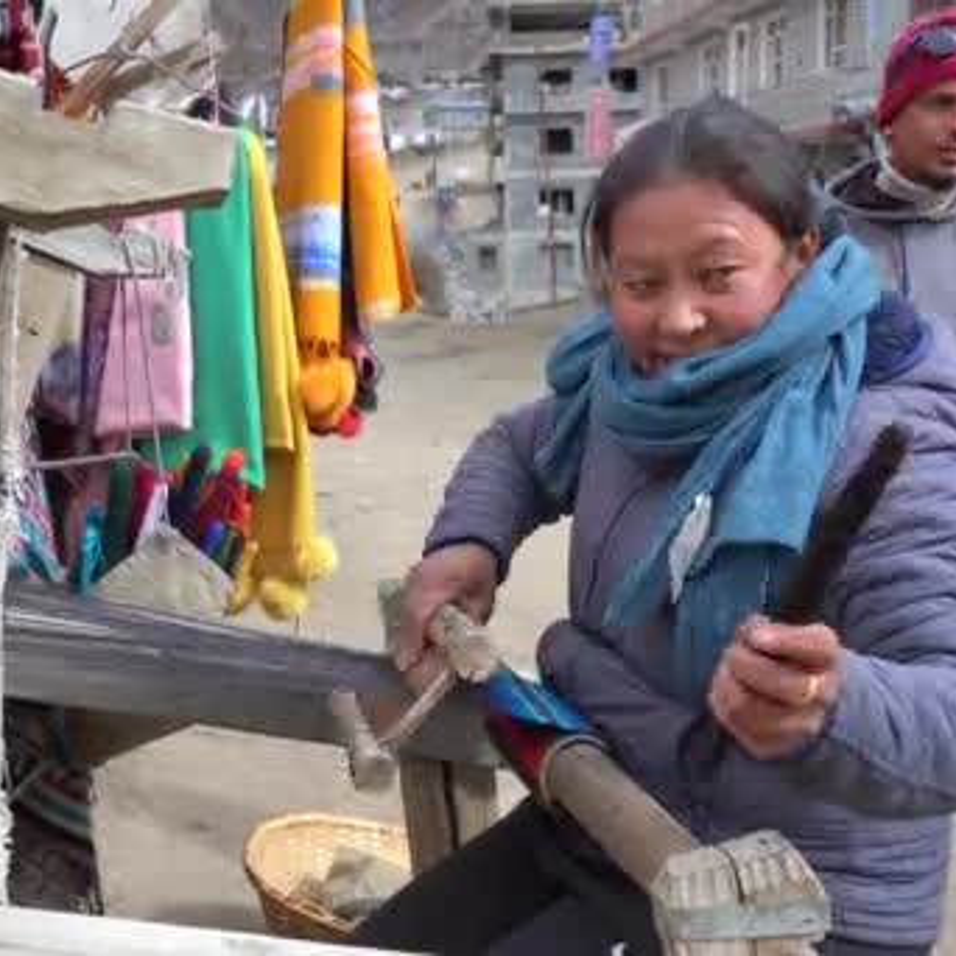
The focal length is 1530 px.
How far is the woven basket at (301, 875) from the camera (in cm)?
342.6
